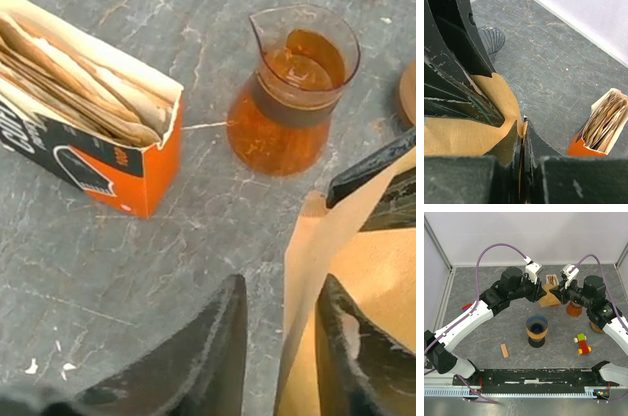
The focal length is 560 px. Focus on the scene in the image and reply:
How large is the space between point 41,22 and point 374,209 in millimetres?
297

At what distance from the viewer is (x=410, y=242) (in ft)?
0.455

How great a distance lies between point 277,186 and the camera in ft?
1.570

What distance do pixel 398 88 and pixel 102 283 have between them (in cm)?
31.1

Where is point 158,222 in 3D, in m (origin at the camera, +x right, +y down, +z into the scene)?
(-0.038, 0.012, 0.461)

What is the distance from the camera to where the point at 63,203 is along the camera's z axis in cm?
46.1

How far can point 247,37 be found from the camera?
530mm

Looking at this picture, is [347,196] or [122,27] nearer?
[347,196]

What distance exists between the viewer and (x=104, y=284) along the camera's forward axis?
17.40 inches

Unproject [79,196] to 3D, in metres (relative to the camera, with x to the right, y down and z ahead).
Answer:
(-0.101, -0.010, 0.464)

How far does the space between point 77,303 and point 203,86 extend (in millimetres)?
216

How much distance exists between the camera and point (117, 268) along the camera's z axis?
44.7 centimetres

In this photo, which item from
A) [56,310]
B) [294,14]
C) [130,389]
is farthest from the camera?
[56,310]

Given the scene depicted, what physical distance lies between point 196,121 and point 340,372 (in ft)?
1.375

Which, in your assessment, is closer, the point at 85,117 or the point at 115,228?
the point at 85,117

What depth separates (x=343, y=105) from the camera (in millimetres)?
509

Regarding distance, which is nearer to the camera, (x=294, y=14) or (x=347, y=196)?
(x=347, y=196)

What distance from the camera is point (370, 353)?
0.088 metres

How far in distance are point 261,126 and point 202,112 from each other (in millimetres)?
84

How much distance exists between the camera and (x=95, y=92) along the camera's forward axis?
0.367 m

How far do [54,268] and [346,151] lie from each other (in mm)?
265

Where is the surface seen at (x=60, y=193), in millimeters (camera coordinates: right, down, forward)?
(-116, -12, 464)

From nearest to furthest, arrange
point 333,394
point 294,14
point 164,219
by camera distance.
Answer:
point 333,394
point 294,14
point 164,219
